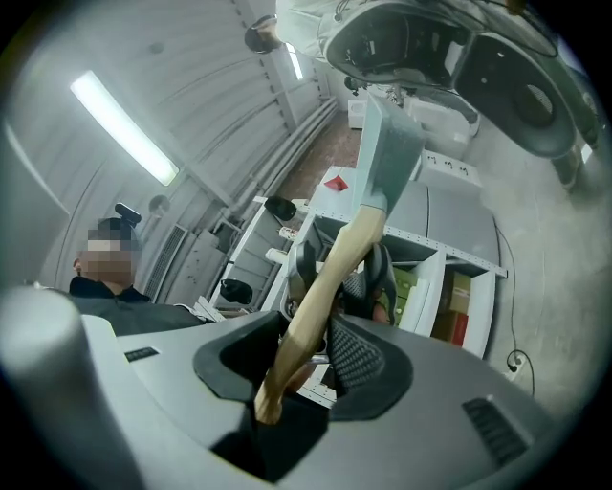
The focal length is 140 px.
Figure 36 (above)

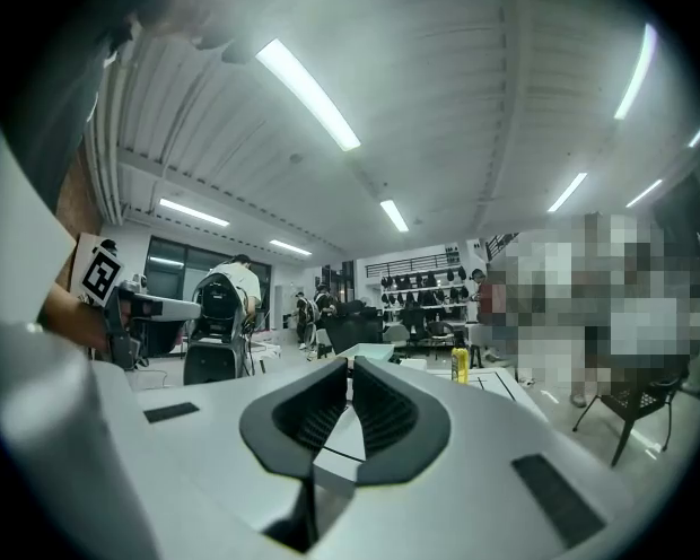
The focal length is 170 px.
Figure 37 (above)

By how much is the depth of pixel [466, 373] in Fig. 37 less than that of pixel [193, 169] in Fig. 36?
0.69 m.
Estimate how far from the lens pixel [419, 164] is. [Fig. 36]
1.13 m.
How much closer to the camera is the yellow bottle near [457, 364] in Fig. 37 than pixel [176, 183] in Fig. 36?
0.68 m.
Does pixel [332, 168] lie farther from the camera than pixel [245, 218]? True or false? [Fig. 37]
False.
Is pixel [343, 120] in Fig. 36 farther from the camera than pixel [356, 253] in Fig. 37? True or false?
False.
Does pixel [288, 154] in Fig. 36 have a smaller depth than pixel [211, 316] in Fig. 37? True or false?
False.
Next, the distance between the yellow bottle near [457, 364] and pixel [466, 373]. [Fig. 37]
0.05 m.
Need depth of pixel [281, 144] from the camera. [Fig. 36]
2.42 m.
